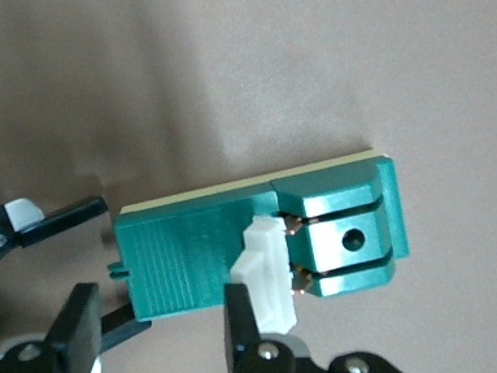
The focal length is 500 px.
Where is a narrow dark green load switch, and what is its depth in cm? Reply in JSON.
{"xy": [338, 207], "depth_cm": 18.6}
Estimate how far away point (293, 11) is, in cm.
22.5
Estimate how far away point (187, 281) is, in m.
0.206
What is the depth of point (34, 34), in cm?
22.5
